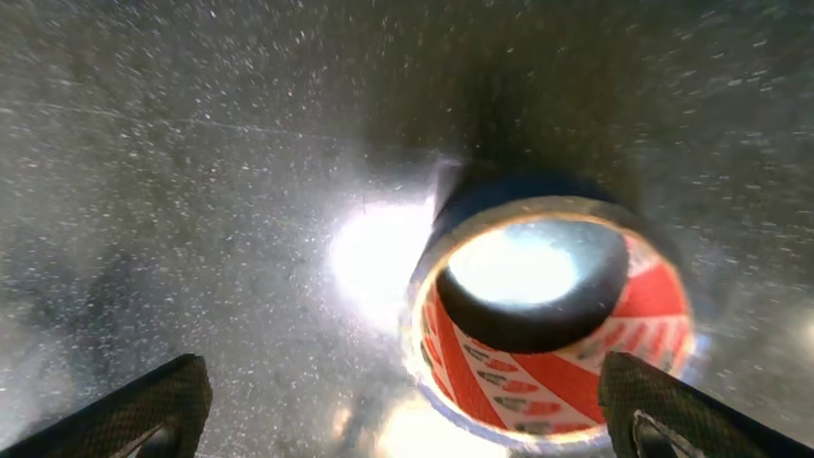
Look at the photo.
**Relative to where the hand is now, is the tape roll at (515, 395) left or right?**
right

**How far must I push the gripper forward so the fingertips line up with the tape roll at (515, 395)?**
approximately 3.5 cm

